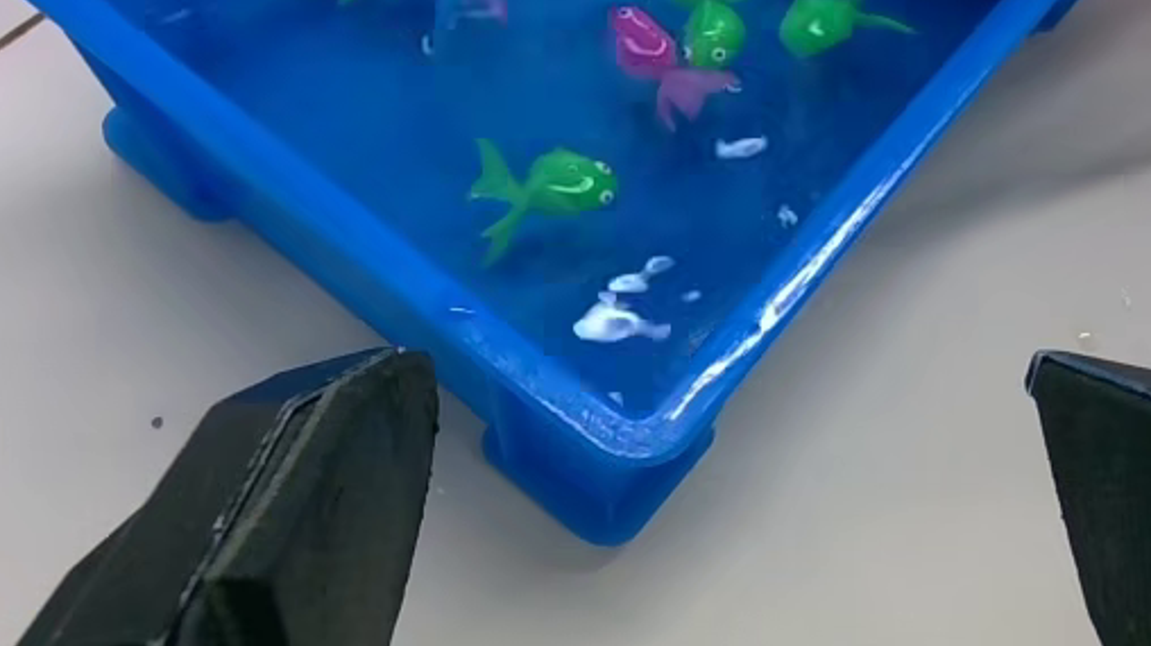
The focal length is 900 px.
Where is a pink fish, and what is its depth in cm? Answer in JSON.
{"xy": [644, 44], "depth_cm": 25.1}
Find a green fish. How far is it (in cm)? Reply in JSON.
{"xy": [549, 180], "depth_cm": 23.0}
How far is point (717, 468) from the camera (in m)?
0.235
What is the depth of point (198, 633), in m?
0.056
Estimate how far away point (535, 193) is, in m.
0.233
